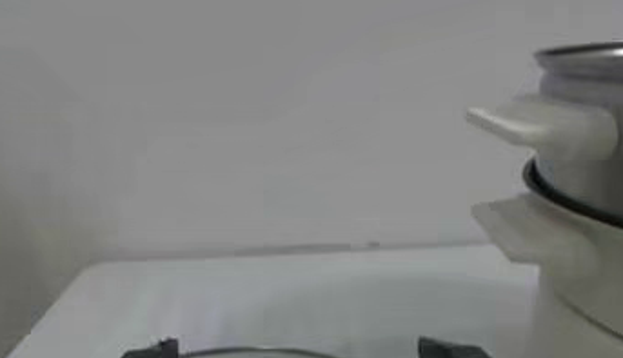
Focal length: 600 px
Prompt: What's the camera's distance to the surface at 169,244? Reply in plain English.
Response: The depth is 675 millimeters.

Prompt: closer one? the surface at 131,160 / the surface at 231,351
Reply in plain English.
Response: Should be the surface at 231,351.

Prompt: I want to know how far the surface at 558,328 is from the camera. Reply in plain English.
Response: Looks like 335 millimeters.

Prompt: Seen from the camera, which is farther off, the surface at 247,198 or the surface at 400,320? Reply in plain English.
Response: The surface at 247,198 is the more distant one.

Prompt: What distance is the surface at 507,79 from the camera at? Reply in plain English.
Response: 641 millimeters or so.

